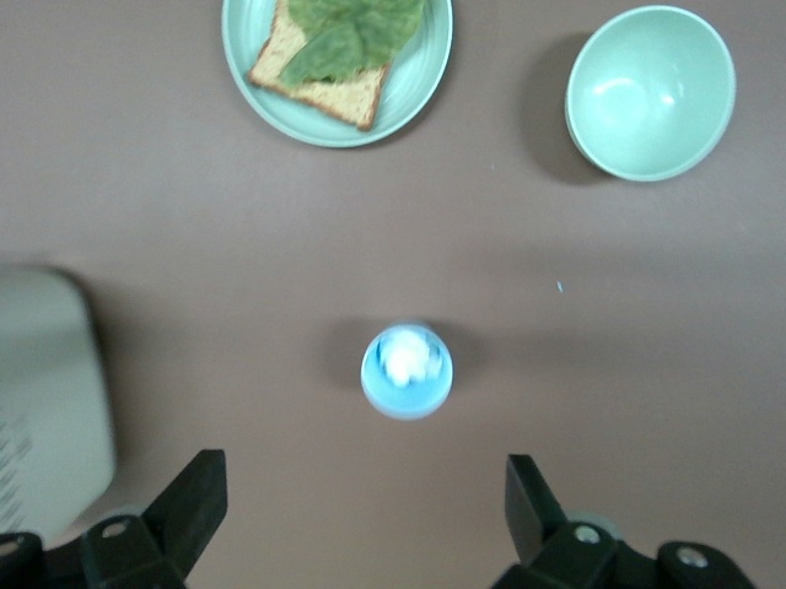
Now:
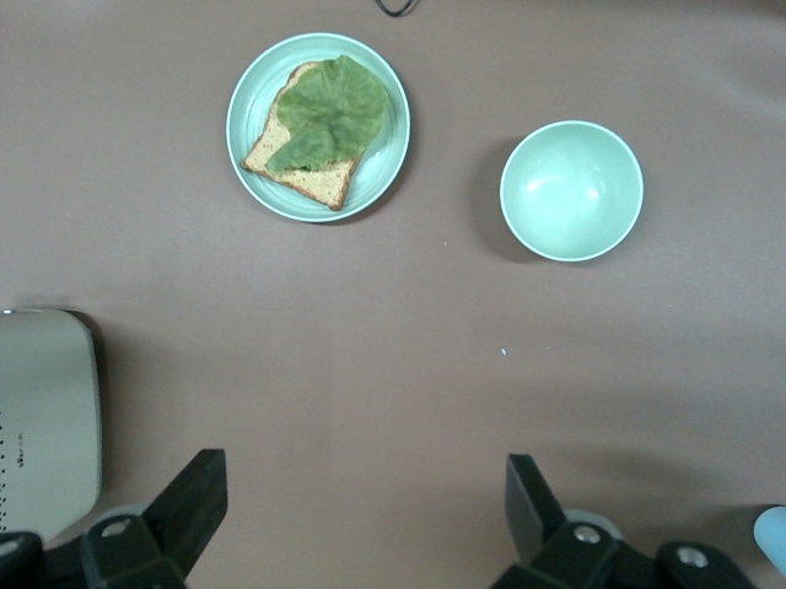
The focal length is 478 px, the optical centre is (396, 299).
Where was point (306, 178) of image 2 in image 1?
[328, 92]
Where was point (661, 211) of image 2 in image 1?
[740, 118]
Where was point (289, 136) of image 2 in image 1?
[303, 39]
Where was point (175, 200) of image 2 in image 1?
[165, 127]
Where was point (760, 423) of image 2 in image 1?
out of view
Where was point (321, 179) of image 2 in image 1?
[346, 93]
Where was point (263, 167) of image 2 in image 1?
[274, 80]
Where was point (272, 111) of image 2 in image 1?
[279, 6]
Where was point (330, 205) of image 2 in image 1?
[360, 125]
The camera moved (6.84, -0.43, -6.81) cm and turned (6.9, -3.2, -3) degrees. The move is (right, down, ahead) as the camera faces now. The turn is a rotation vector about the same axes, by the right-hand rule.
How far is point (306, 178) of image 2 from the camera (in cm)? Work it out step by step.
In image 1: (328, 92)
Lens distortion: small
Corrected for the turn = (328, 92) rotated by (-6.9, 3.2, 3) degrees = (366, 156)
Disparity in x = 366 - 306 = 60 px
Pixels from centre = 366 - 396 = -30 px
Depth = (focal length * move right - pixels from centre * move ahead) / disparity = (478 * 6.84 - (-30) * (-6.81)) / 60 = (3269.52 - 204.3) / 60 = 3065.22 / 60 = 51.1 cm
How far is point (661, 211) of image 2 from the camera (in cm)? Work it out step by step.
In image 1: (740, 118)
Lens distortion: small
Corrected for the turn = (740, 118) rotated by (-6.9, 3.2, 3) degrees = (777, 194)
Disparity in x = 777 - 661 = 116 px
Pixels from centre = 777 - 396 = 381 px
Depth = (focal length * move right - pixels from centre * move ahead) / disparity = (478 * 6.84 - 381 * (-6.81)) / 116 = (3269.52 - (-2594.61)) / 116 = 5864.13 / 116 = 50.6 cm
